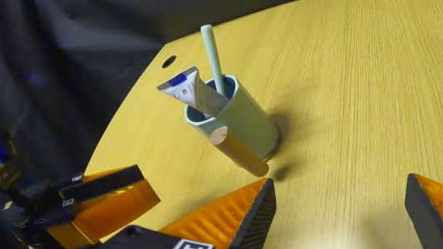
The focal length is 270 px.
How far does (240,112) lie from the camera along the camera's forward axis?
0.272 meters

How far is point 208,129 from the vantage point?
0.888 ft

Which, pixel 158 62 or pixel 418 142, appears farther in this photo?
pixel 158 62

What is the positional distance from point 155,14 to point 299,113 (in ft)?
2.194

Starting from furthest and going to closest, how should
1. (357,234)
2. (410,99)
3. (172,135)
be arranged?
1. (172,135)
2. (410,99)
3. (357,234)

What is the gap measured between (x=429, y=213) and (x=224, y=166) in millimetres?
291

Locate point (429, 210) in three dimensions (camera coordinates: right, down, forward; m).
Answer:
(0.085, 0.051, 0.086)

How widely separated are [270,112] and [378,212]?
0.710 ft

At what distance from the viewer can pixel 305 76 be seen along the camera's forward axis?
0.367 m

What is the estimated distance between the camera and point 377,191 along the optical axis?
0.210 metres

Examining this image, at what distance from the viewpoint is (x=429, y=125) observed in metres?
0.204

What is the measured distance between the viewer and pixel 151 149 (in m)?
0.512

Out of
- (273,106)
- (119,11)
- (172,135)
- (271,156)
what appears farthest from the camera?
(119,11)

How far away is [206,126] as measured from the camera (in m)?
0.266

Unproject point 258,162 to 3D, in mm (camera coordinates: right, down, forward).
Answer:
(35, 44, 267)

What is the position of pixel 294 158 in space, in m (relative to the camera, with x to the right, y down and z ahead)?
(0.083, 0.046, 0.298)

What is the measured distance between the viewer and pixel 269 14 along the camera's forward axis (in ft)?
1.897

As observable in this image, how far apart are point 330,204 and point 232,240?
0.569 ft

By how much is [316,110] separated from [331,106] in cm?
2.2

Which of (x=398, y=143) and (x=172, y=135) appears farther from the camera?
(x=172, y=135)

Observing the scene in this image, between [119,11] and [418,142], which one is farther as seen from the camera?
[119,11]

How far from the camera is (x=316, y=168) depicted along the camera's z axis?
0.272 meters

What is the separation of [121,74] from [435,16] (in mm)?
1053
